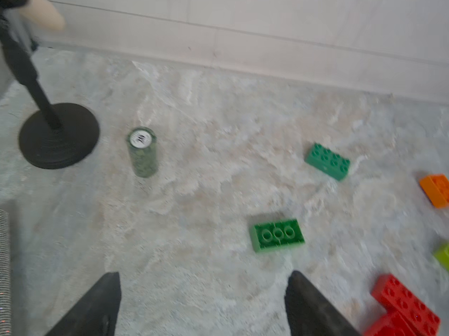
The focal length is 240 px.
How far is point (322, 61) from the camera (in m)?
0.51
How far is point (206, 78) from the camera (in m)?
0.49
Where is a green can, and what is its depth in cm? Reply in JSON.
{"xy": [142, 136], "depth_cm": 31.2}
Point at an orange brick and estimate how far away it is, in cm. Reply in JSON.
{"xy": [443, 195], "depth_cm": 36.9}
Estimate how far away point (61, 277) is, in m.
0.27
